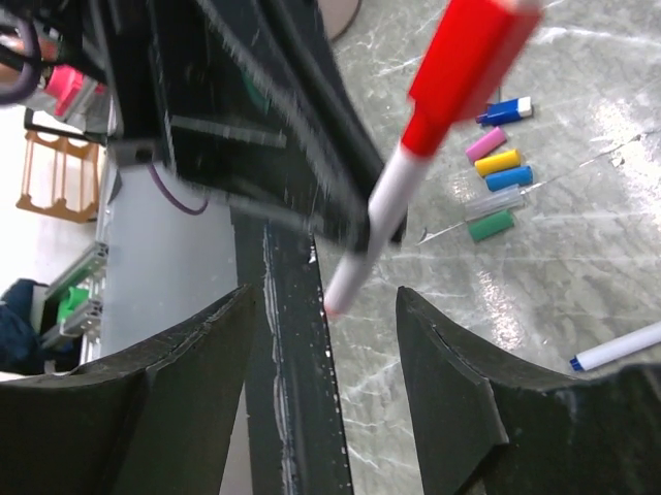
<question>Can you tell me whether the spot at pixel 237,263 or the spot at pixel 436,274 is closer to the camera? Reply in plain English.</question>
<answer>It's the spot at pixel 436,274.</answer>
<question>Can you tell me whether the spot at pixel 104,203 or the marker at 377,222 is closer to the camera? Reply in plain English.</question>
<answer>It's the marker at 377,222.</answer>
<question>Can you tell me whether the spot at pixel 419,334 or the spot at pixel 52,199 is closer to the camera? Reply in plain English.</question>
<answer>It's the spot at pixel 419,334.</answer>
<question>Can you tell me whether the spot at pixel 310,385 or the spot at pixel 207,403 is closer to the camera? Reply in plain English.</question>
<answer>It's the spot at pixel 207,403.</answer>
